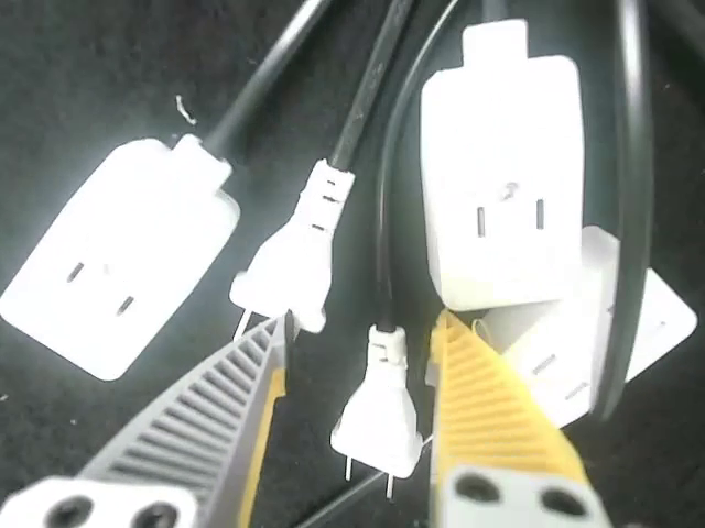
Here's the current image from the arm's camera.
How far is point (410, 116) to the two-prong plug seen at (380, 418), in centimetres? 7.1 centimetres
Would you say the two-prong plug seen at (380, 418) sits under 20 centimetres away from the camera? yes
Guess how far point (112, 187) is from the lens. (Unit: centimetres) 9.8 centimetres
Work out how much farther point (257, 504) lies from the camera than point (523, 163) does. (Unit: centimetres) 6.4 centimetres
